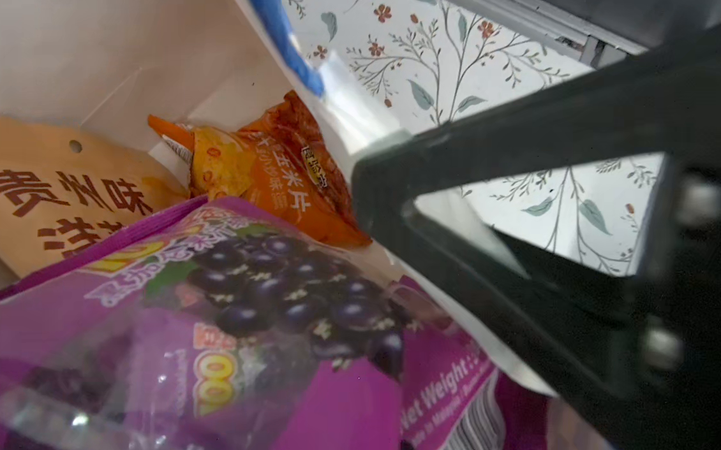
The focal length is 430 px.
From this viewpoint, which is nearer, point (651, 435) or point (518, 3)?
point (651, 435)

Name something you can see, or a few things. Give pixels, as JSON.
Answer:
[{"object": "purple packet", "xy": [187, 371]}]

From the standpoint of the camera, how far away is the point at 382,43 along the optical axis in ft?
1.27

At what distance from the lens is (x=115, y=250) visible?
12.5 cm

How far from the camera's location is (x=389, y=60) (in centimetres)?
38.5

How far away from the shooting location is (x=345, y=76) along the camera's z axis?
0.09 metres

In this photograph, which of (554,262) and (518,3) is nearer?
(554,262)

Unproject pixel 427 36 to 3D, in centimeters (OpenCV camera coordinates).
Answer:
(6.2, -16.1, 38.9)

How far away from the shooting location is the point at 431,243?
87 mm

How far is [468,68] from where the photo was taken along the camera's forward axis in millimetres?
381

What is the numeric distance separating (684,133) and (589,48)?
42.7 centimetres

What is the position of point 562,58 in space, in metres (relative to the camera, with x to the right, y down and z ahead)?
(0.186, -0.142, 0.380)

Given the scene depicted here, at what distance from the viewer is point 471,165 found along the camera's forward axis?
0.243ft

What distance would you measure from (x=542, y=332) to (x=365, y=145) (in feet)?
0.16

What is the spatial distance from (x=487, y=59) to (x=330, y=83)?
0.34 meters

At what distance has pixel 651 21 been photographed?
40.1 cm
